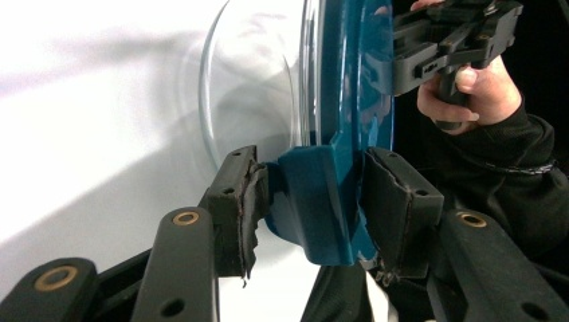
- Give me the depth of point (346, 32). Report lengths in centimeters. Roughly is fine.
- About 9 centimeters from the camera.
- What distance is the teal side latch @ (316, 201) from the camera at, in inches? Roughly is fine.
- It's about 4 inches away.
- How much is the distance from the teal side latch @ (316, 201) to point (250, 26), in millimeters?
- Straight line: 202 millimeters.
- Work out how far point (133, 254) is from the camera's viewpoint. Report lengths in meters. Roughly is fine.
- Roughly 0.12 meters from the viewpoint.
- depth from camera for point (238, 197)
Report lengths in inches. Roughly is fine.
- Depth: 3 inches.
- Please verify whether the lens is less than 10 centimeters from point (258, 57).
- Nope
